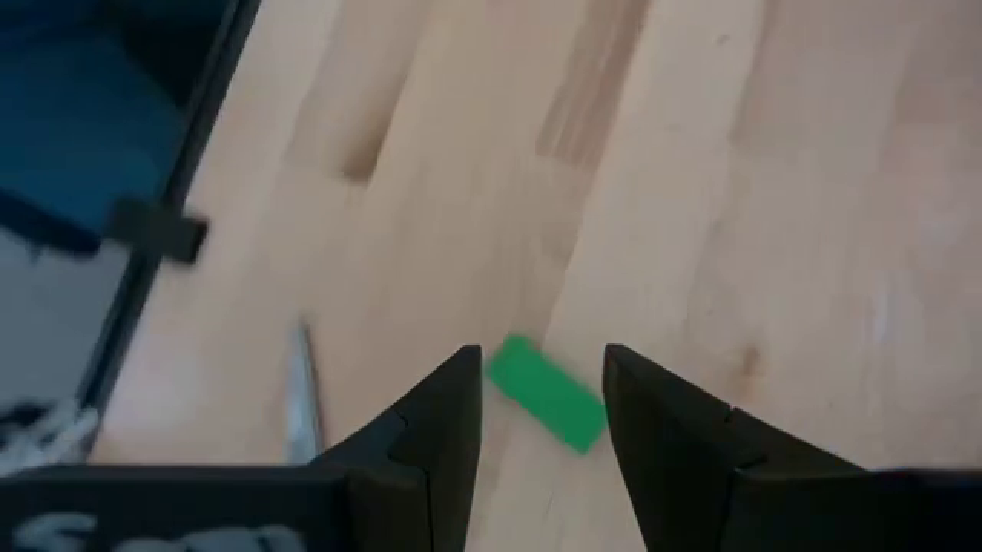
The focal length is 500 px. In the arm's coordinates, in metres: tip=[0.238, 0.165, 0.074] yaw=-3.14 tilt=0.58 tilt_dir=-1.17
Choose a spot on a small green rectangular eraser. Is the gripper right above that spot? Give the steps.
Small green rectangular eraser: at (557, 399)
Going straight down, the gripper lands at: (574, 361)
Error right in the image: about -0.006 m
Error up in the image: about -0.015 m
Image right, in the arm's axes = (cos(yaw), sin(yaw)) = (cos(-3.14), sin(-3.14)) = (-1.000, -0.002)
Image up, in the arm's axes = (-sin(yaw), cos(yaw)) = (0.002, -1.000)
Move = error right * image right + error up * image up = -0.006 * (-1.000, -0.002) + (-0.015) * (0.002, -1.000) = (0.006, 0.015) m
New position = tip + move = (0.238, 0.165) + (0.006, 0.015) = (0.244, 0.180) m
Length of the move = sqrt(0.006^2 + 0.015^2) = 0.016 m
Lined up (within 0.02 m)? 0.016 < 0.02, so yes
